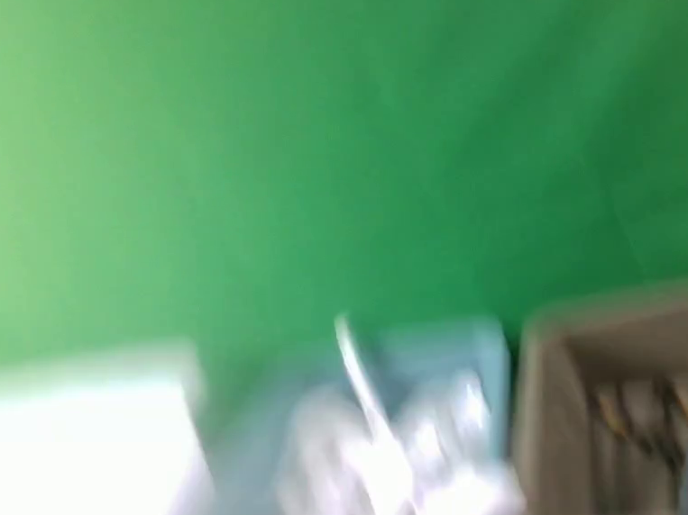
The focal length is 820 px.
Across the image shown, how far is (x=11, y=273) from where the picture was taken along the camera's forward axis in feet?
2.70

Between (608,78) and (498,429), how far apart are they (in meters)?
0.27

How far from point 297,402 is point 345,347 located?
6.7 centimetres

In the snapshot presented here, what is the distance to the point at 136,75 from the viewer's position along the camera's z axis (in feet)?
2.26

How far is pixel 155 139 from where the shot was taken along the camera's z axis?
2.339ft

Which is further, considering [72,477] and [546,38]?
[72,477]

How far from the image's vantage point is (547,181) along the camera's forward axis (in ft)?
2.13

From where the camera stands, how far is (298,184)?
70.1cm

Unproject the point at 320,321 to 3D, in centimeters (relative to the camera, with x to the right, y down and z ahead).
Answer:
(-2.2, 6.0, 76.6)

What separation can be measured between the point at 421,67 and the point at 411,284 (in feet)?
0.64

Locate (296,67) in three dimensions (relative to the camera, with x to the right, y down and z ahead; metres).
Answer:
(-0.036, -0.149, 0.652)

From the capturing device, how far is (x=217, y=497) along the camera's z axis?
619mm

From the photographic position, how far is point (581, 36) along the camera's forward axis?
0.59 meters

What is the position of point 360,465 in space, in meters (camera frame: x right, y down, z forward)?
(0.012, 0.155, 0.608)

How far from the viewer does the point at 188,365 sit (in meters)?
0.82

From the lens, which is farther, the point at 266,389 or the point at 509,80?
the point at 266,389

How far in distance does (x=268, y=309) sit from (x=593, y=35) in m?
0.38

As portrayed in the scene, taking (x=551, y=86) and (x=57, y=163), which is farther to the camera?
(x=57, y=163)

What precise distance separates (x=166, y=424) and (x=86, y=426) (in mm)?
111

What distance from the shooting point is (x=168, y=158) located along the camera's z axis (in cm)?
71.9

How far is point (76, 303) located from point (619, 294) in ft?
1.67
